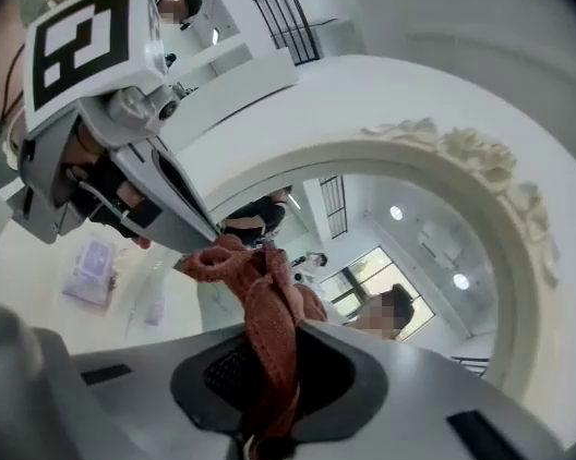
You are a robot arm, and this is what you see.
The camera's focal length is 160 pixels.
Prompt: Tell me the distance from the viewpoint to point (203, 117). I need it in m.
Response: Looks like 0.820 metres.

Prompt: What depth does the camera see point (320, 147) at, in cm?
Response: That's 23.9 centimetres.

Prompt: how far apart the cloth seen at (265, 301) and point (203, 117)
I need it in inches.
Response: Roughly 45.1 inches in a straight line.

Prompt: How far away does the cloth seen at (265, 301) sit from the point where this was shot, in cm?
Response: 8.1 centimetres, roughly.

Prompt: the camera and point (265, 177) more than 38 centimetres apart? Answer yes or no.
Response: No

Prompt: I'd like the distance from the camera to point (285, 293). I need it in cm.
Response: Approximately 8.9 centimetres.

